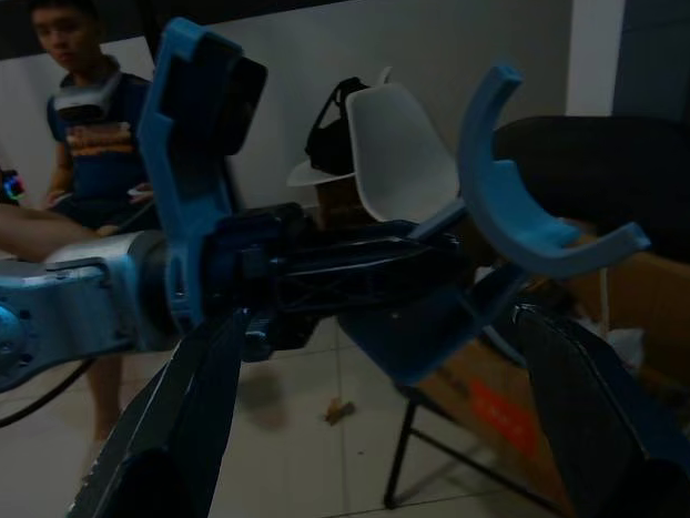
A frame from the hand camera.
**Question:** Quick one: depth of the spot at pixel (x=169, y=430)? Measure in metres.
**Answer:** 0.068

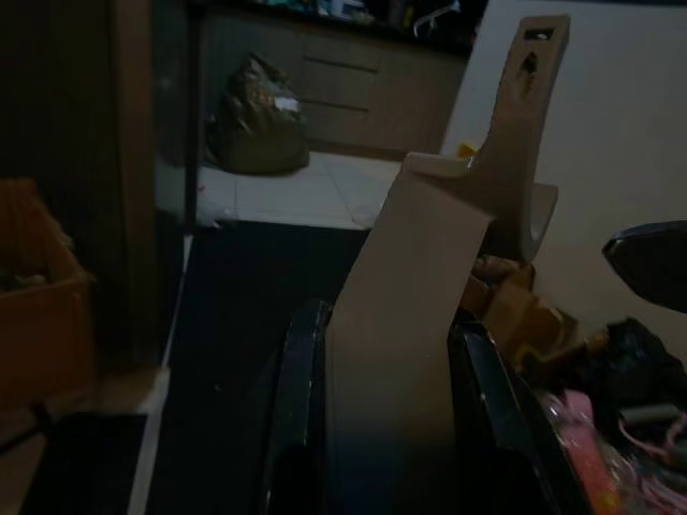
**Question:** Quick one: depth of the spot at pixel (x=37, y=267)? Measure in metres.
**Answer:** 0.695

